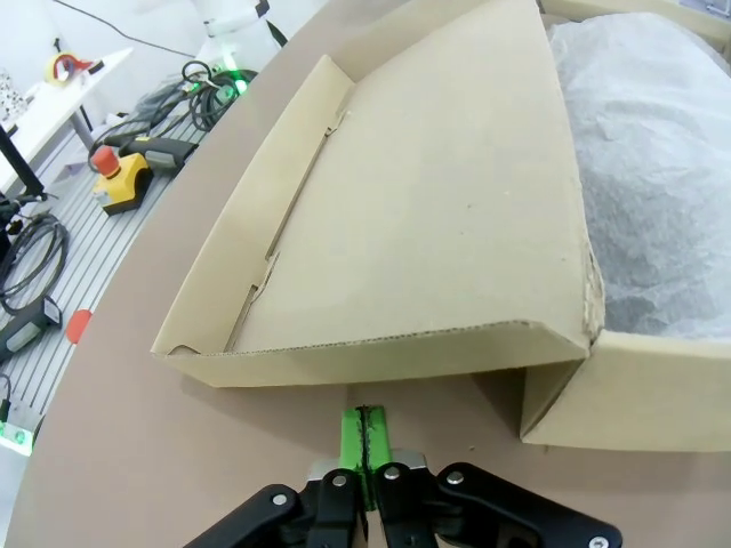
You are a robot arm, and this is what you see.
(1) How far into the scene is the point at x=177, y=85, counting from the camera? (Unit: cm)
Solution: Depth: 83.5 cm.
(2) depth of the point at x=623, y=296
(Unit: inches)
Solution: Its depth is about 6.3 in.
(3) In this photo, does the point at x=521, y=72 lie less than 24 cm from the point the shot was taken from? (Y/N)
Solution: Y
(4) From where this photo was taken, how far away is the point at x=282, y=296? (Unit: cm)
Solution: The point at x=282, y=296 sits about 24.1 cm away.
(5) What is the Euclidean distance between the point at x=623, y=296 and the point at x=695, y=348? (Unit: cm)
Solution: Around 7.8 cm, point to point.
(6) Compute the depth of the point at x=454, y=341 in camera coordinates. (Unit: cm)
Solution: It's 9.7 cm away.
